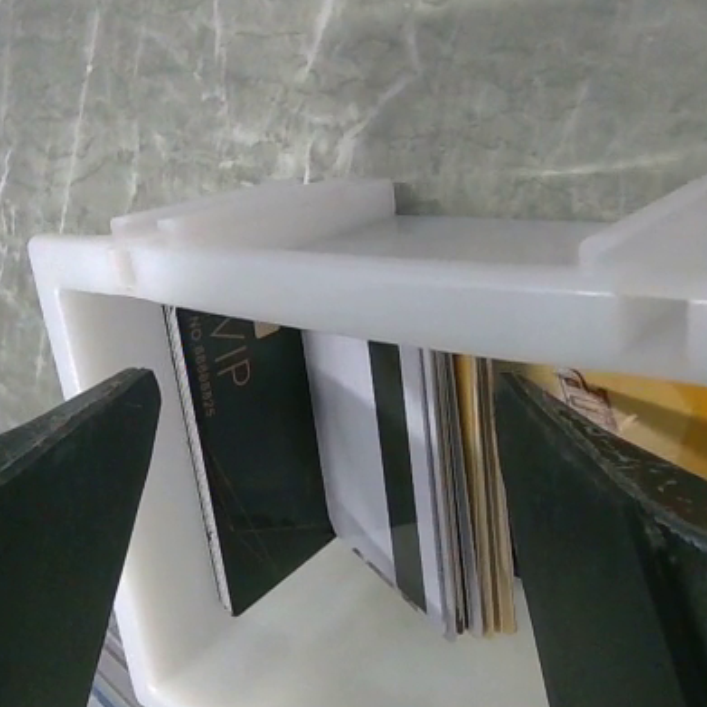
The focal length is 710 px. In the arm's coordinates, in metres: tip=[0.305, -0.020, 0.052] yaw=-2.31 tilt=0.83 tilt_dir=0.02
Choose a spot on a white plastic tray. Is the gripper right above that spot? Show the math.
White plastic tray: at (292, 666)
Going straight down, the gripper lands at: (389, 377)
Offset right in the image ~ -0.015 m
Offset up in the image ~ -0.074 m
Image right, in the arm's axes = (cos(yaw), sin(yaw)) = (cos(-2.31), sin(-2.31)) = (-0.674, -0.739)
Image up, in the arm's axes = (-sin(yaw), cos(yaw)) = (0.739, -0.674)
Move = offset right * image right + offset up * image up = -0.015 * (-0.674, -0.739) + (-0.074) * (0.739, -0.674) = (-0.045, 0.061) m
Target = tip + move = (0.305, -0.020) + (-0.045, 0.061) = (0.260, 0.041) m
Length of the move = sqrt((-0.045)**2 + 0.061**2) = 0.076 m
Lined up (within 0.02 m)? 0.076 >= 0.02, so no
